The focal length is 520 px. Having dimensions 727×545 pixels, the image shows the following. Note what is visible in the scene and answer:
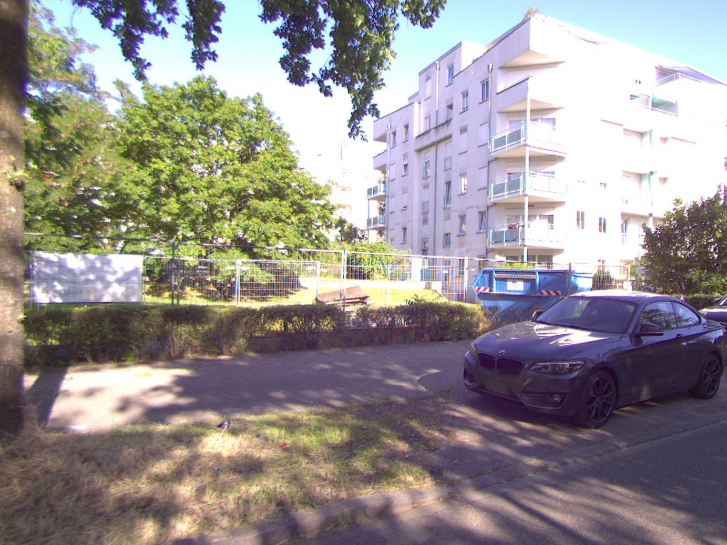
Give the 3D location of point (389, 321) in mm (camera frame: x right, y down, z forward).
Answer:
(585, 1054, 11416)

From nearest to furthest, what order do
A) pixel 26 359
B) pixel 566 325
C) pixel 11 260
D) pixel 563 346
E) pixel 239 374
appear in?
pixel 11 260 < pixel 563 346 < pixel 566 325 < pixel 239 374 < pixel 26 359

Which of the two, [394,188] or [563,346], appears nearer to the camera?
[563,346]

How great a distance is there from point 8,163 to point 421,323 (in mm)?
8899

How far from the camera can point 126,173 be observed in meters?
24.7

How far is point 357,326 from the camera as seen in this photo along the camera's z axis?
37.6 feet

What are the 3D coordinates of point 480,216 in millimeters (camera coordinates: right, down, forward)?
(7984, -3653, 34658)

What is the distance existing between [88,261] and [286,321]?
43.4ft

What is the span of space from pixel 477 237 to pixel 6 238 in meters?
31.4

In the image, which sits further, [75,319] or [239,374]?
[75,319]

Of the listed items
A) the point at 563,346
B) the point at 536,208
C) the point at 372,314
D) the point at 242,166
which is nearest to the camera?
the point at 563,346

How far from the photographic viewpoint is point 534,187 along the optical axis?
2907 cm

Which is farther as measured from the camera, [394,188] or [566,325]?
[394,188]

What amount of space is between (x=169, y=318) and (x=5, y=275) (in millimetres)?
5303

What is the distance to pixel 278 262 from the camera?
2478cm

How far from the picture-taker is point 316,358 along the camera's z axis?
9088 millimetres

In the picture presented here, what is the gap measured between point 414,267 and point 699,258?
21.2 metres

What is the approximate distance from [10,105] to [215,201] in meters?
24.6

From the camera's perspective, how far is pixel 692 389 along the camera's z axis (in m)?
6.90

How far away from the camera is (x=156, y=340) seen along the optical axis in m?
9.22

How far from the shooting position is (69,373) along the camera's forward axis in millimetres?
7605

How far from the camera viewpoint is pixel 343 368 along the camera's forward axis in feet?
27.0

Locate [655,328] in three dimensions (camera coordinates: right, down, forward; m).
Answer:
(3.53, 0.65, 5.94)
